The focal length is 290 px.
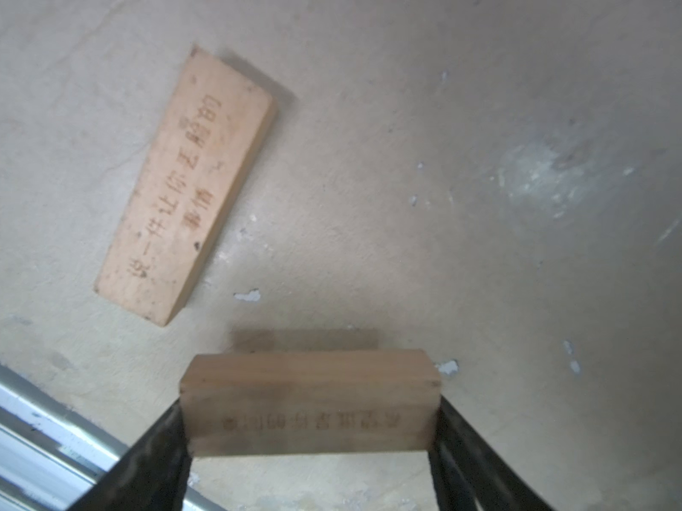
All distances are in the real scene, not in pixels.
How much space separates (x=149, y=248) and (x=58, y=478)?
11.7 centimetres

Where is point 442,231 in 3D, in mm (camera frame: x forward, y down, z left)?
(106, -8, -35)

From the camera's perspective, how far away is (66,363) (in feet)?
0.331

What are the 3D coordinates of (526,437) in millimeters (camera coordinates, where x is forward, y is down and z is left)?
(131, 71, -77)

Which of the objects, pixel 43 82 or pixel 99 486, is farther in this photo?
pixel 43 82

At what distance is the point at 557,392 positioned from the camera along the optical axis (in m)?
0.127

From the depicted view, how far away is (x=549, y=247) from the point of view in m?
0.111

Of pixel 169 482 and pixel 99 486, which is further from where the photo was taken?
pixel 169 482

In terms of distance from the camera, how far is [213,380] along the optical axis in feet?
0.258

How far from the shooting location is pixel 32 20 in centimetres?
7.6

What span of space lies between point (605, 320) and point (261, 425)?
5.15 inches

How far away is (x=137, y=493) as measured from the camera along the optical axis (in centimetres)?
6.0

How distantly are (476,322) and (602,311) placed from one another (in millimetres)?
47

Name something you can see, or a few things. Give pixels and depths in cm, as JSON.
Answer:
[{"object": "inscribed tan brick", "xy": [190, 186], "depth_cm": 7.9}]

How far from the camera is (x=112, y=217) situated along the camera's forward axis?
0.092m

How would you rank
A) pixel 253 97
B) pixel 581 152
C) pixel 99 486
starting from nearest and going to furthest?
pixel 99 486
pixel 253 97
pixel 581 152

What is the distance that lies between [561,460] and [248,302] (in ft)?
0.483

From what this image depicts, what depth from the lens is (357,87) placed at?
9.2 centimetres
